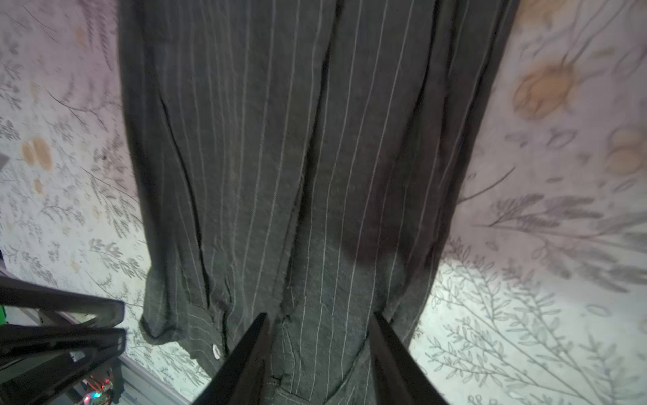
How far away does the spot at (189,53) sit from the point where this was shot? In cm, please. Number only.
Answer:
13.8
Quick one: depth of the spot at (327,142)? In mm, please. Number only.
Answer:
120
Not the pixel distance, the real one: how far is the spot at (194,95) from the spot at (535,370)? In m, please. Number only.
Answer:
0.239
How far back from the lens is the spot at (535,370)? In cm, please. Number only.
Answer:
11.6
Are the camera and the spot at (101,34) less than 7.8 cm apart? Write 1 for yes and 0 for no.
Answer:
0
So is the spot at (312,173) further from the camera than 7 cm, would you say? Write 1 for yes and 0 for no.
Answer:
1
